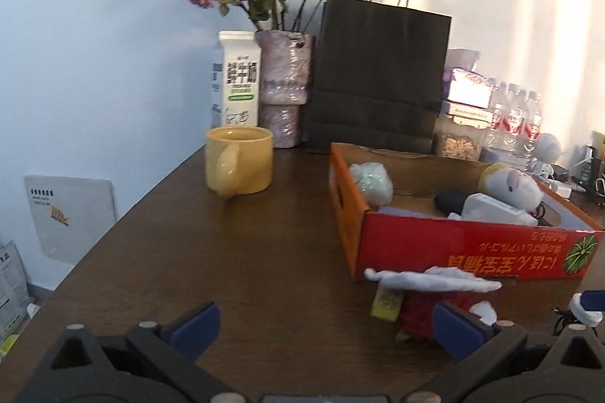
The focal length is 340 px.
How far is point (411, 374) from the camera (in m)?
0.216
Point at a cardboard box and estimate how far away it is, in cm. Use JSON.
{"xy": [377, 241], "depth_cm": 28.2}
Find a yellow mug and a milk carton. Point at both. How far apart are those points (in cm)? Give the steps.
Yellow mug: at (238, 153), depth ≈ 40.9 cm
Milk carton: at (235, 64), depth ≈ 53.7 cm
Offset across the image ≈ 20.2 cm
Depth offset = 53.7 − 40.9 = 12.8 cm
Distance = √(offset across the image² + depth offset²) = √(20.2² + 12.8²) = 23.9 cm
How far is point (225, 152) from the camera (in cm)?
39.2
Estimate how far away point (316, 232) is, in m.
0.382
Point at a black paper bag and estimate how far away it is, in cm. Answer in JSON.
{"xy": [379, 58], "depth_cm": 59.2}
